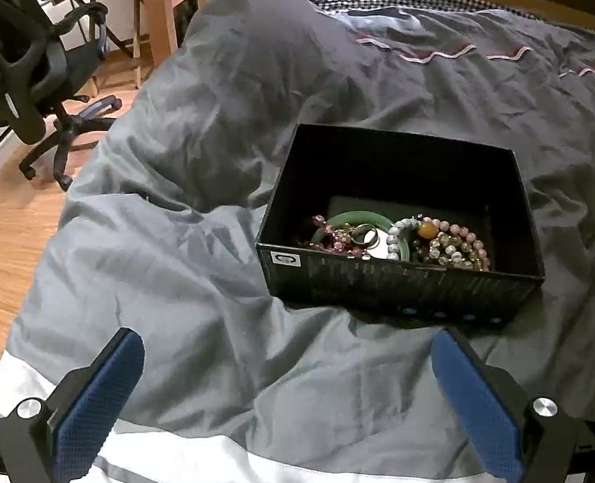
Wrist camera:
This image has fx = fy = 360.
Out of the office chair near column 19, row 63 and the black open box near column 411, row 282, the one further from the camera is the office chair.
Compared with the spot at pixel column 260, row 313, the spot at pixel column 158, row 12 is farther from the lens by thirty centimetres.
Looking at the spot at pixel column 576, row 85 and the spot at pixel column 69, row 364, the one further back is the spot at pixel column 576, row 85.
The distance between the lens and the spot at pixel column 215, row 161 is twenty-seven centimetres.
The real-world distance between the office chair near column 19, row 63 and the spot at pixel column 354, row 452 is approximately one hundred thirty-eight centimetres.
The additional distance from the camera to the spot at pixel column 429, row 211, beyond the spot at pixel column 354, row 452, is eleven centimetres.
